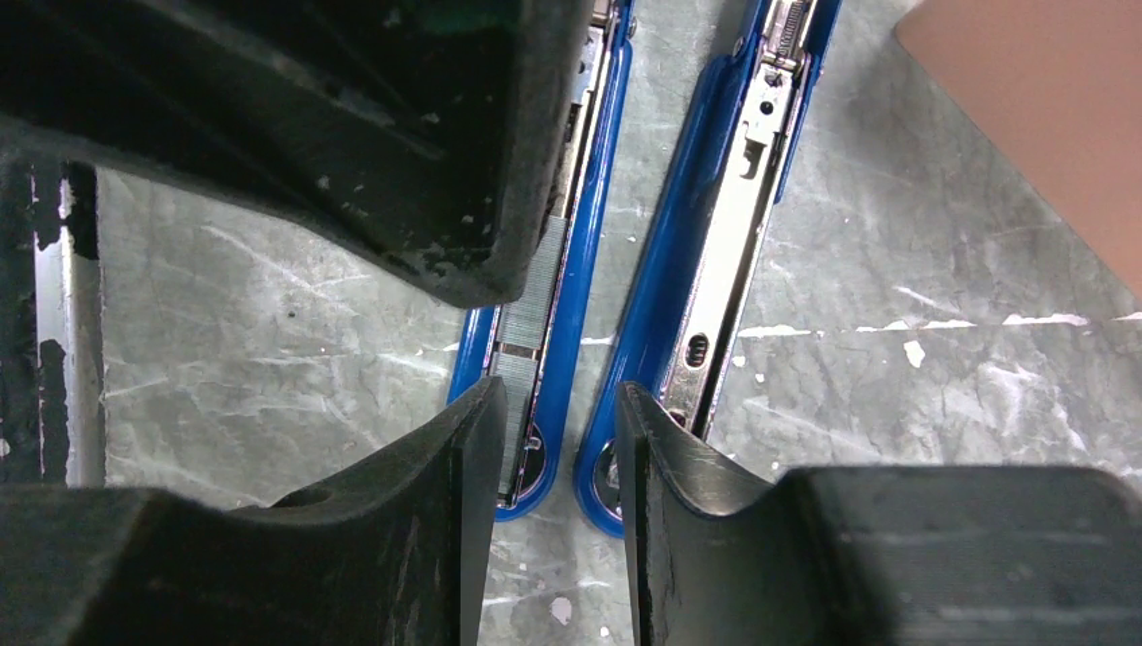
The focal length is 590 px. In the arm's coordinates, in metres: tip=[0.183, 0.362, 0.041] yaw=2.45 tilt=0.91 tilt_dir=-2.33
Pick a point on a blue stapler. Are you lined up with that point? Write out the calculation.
Blue stapler: at (727, 178)
Where the gripper would land, going straight down: (555, 386)
Offset right in the image ≈ 0.046 m
Offset up in the image ≈ 0.059 m
Image right, in the arm's axes = (cos(yaw), sin(yaw)) = (cos(2.45), sin(2.45)) = (-0.770, 0.638)
Image up, in the arm's axes = (-sin(yaw), cos(yaw)) = (-0.638, -0.770)
Move = offset right · image right + offset up · image up = 0.046 · (-0.770, 0.638) + 0.059 · (-0.638, -0.770) = (-0.073, -0.016) m
Target = tip + move = (0.183, 0.362) + (-0.073, -0.016) = (0.110, 0.346) m
Length of the move = √((-0.073)² + (-0.016)²) = 0.075 m
Lined up (within 0.02 m)? 0.075 ≥ 0.02, so no
